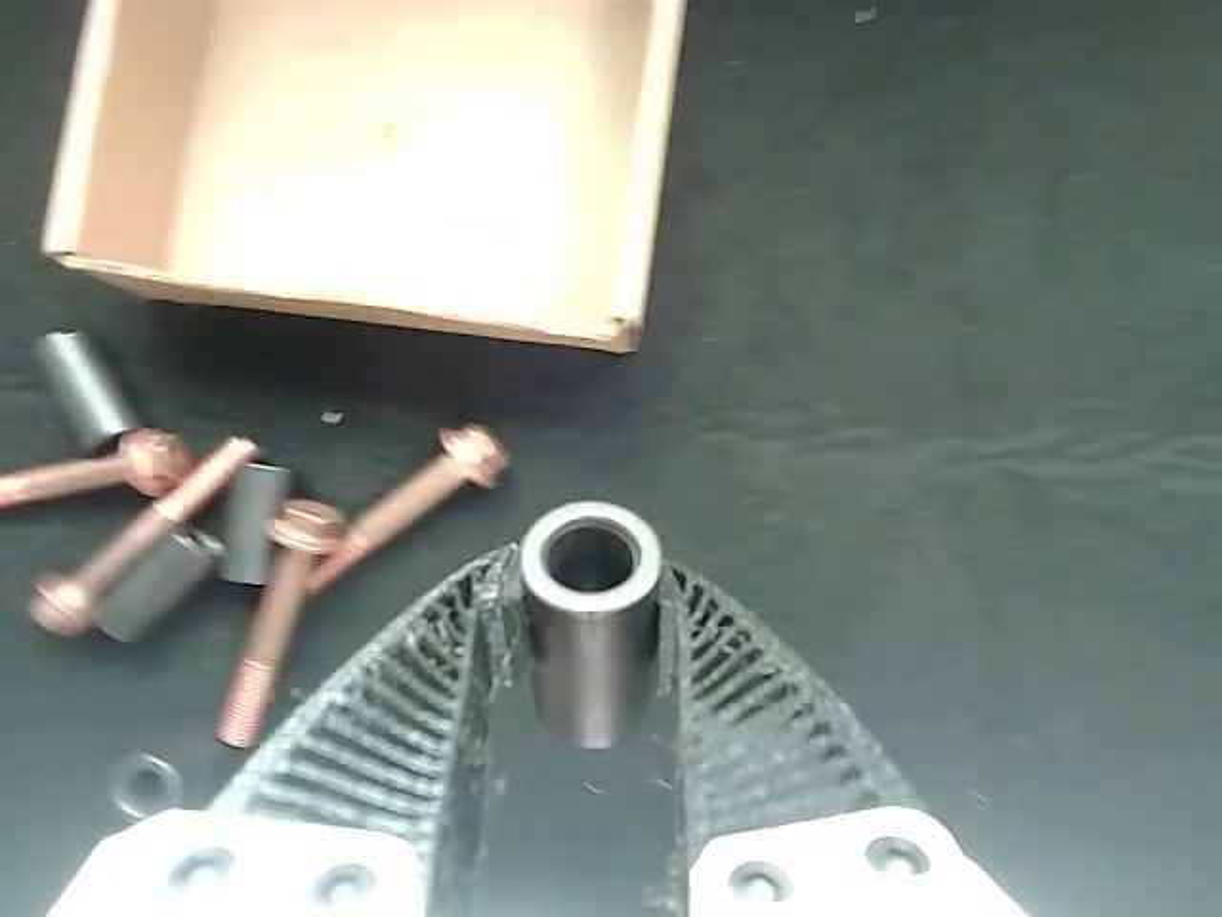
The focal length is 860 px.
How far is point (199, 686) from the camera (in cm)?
27.6
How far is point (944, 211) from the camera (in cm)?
27.5
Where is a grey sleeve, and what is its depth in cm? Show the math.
Position in the image: (589, 660)
Edges: (531, 625), (657, 625)
Span in the image = 657 − 531 = 126 px
True span ≈ 1.8 cm
Distance from the camera = focal length × true span / span in the image = 860 × 1.8 / 126 = 12.3 cm
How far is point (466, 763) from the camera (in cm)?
9.4
